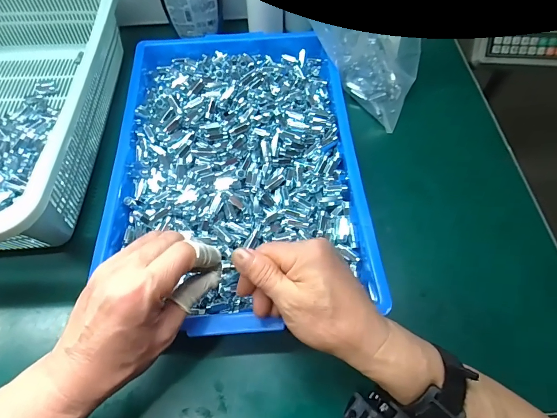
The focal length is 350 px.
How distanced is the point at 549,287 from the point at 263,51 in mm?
472

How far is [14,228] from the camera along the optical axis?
296 mm

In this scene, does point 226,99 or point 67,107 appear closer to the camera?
point 67,107

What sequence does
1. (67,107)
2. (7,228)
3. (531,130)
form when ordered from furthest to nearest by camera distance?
(531,130)
(67,107)
(7,228)

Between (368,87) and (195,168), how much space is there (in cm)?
28.5

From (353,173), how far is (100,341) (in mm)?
295

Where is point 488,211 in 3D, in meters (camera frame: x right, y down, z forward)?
(0.249, 0.003, 0.418)

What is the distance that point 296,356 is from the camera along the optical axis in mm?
355

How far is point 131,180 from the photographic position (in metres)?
0.43

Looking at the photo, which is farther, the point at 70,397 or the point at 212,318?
the point at 212,318

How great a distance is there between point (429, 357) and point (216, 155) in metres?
0.30

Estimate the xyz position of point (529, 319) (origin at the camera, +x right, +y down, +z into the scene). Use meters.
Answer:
(0.240, 0.106, 0.336)

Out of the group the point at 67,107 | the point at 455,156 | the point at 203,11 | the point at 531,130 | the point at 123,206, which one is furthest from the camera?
the point at 531,130

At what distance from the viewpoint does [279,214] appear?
40.4 centimetres

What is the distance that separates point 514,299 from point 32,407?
415mm

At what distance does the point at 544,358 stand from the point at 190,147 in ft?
1.37

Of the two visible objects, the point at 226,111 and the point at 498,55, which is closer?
the point at 226,111

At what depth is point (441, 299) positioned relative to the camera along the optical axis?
38.1cm

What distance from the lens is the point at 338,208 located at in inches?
15.74

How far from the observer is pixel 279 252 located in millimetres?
283

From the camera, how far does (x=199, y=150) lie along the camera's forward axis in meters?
0.42

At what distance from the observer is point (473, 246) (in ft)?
1.28

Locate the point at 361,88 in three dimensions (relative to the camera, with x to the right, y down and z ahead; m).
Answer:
(0.122, -0.178, 0.517)
